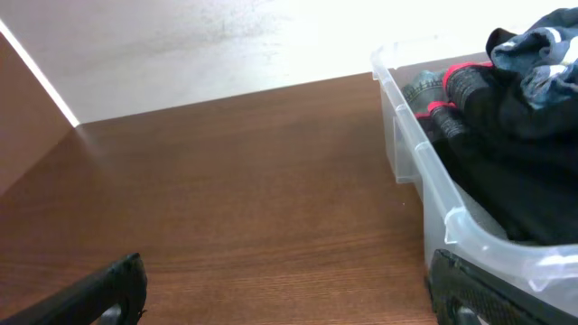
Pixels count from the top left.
Question: Based on the hand-eye camera, up or down to aim at the container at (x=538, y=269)?
Answer: Down.

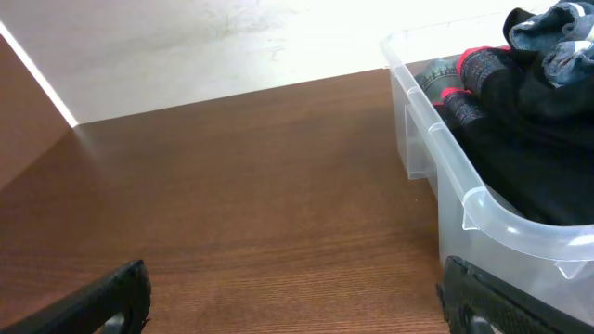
Question: Based on the hand-eye camera, up or down to aim at the blue-grey garment at (x=568, y=63)?
Answer: Up.

